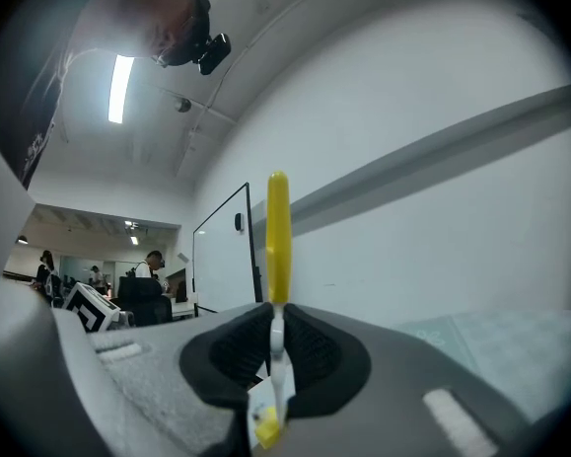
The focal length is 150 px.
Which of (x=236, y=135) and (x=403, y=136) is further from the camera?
(x=236, y=135)

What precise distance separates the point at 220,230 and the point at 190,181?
253.2cm

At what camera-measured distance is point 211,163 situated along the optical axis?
92.70 inches

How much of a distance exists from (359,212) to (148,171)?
146.09 inches

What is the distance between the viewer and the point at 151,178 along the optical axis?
7.537 feet

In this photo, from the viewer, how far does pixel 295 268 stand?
1.089 metres

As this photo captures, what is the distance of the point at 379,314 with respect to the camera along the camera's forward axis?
2.166ft

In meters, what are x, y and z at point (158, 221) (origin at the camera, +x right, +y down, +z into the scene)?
(-2.408, -0.137, 2.287)

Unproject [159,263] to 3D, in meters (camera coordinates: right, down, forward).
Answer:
(-1.979, 0.543, 1.868)

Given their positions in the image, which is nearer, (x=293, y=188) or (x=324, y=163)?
(x=324, y=163)

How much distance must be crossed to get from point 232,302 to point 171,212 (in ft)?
8.396

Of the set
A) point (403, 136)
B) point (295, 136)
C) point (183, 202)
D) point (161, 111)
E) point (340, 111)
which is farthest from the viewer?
point (183, 202)

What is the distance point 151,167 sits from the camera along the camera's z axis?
232.0 centimetres

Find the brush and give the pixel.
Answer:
(277,238)

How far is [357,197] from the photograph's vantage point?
85.6 centimetres

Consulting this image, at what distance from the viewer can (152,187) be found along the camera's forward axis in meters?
2.293

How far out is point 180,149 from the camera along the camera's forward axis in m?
2.297

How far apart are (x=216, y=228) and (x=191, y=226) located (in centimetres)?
187.4
